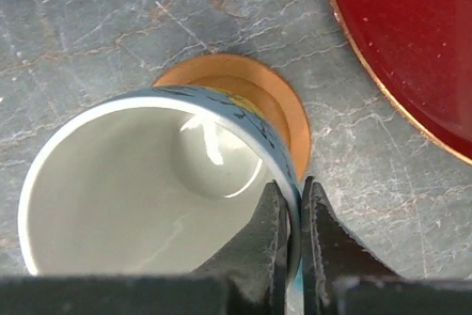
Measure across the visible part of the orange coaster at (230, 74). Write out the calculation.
Physical size ~ 7.3 cm
Opposite edges: (187, 61), (310, 138)
Size in pixels = sqrt((310 - 187)**2 + (138 - 61)**2) = 145 px
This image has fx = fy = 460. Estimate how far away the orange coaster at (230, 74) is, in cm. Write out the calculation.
Distance from the camera = focal length * physical size / size in pixels = 460 * 7.3 / 145 = 23.2 cm
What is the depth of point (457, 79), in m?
0.245
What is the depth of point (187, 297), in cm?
3.4
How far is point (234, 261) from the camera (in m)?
0.085
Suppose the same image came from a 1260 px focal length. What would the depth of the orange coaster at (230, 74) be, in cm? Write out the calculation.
Distance from the camera = focal length * physical size / size in pixels = 1260 * 7.3 / 145 = 63.4 cm
